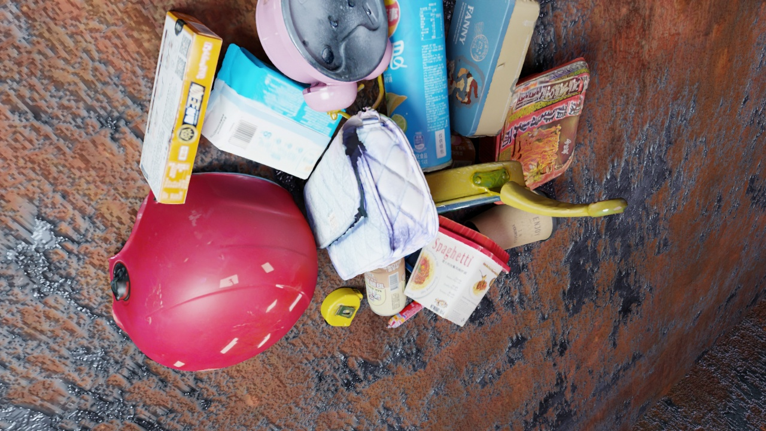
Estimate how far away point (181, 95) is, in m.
0.472
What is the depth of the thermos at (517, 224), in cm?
87.6
